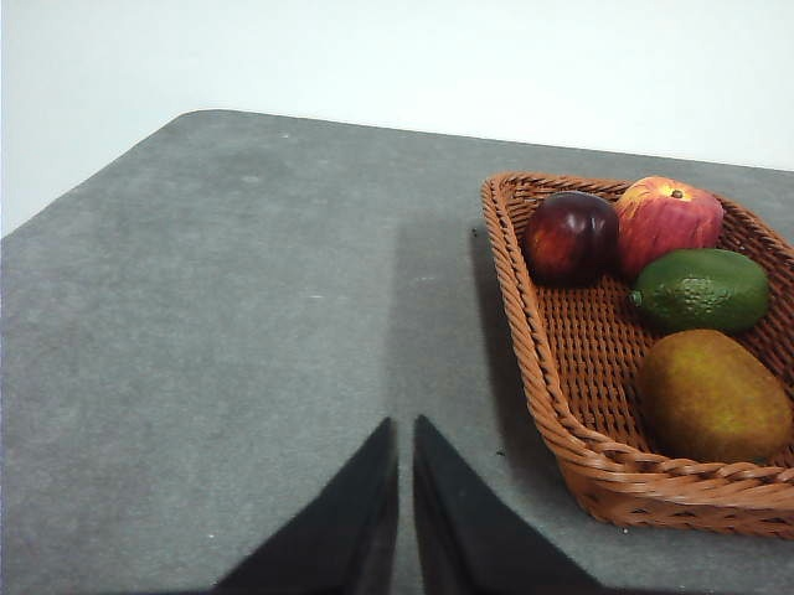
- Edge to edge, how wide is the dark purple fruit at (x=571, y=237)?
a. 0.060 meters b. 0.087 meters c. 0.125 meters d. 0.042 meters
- a
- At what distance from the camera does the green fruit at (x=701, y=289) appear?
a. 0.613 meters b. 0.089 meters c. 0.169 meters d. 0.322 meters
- d
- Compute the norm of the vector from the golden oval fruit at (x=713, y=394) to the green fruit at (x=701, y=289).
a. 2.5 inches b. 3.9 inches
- b
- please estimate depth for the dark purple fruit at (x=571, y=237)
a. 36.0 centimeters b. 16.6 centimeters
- a
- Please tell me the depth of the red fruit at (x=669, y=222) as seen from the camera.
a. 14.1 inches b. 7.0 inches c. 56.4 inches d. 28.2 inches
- a
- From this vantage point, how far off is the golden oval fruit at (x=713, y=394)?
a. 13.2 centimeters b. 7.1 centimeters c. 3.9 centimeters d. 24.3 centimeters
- d
